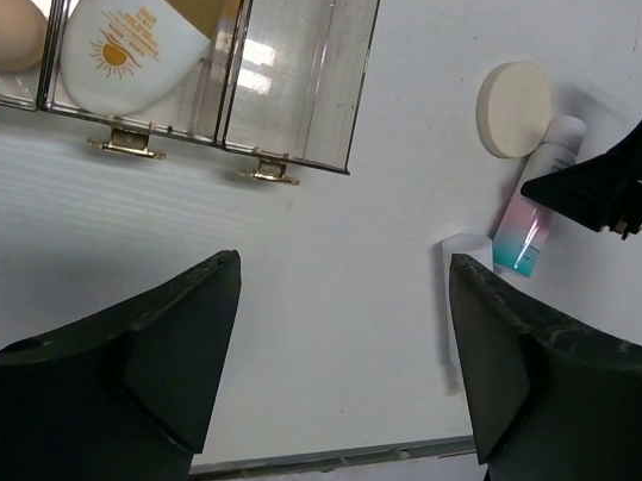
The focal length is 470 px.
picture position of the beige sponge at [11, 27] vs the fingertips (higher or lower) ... higher
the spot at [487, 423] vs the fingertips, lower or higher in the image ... lower
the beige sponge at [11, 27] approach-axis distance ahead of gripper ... 0.106 meters
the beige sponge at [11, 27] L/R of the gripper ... left
